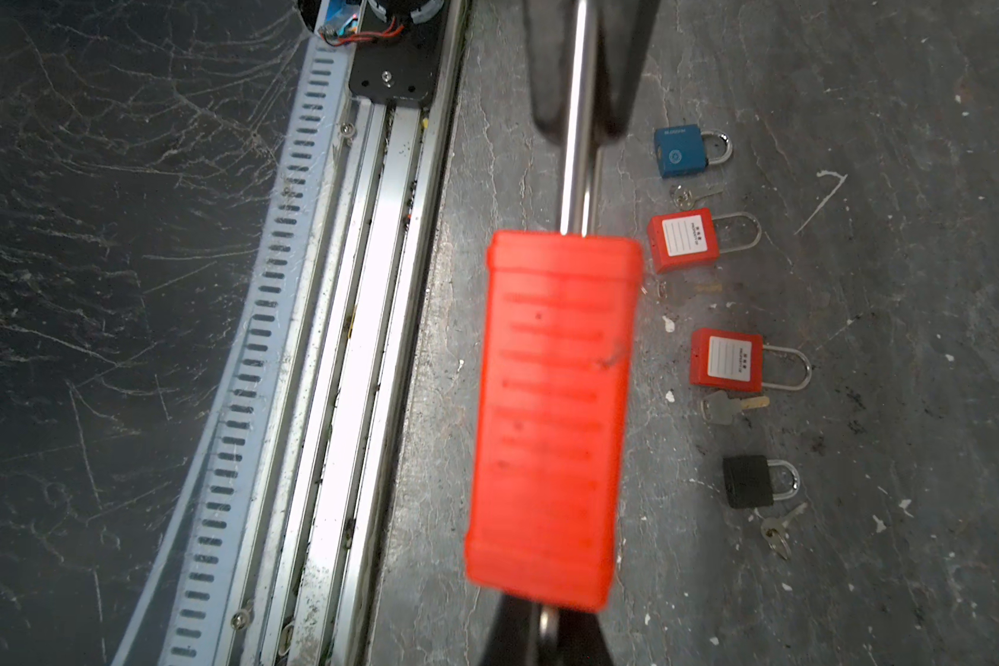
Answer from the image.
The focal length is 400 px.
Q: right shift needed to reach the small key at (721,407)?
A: yes
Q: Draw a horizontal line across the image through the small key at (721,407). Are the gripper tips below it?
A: Yes.
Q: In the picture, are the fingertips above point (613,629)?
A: Yes.
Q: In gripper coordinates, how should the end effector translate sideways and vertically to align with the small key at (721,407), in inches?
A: The alignment correction needed for the small key at (721,407) in the gripper frame is 5.4 in right and 4.0 in down.
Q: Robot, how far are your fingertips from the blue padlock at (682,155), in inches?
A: Around 12.3 in to the blue padlock at (682,155).
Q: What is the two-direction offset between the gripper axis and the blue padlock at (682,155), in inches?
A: Move the gripper 4.6 in right and 2.2 in up.
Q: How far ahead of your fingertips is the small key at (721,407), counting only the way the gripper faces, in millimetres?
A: I'd say 180 mm.
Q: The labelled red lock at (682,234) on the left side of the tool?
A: no
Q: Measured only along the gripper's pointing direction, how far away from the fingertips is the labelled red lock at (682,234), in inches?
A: 9.4 in or so.
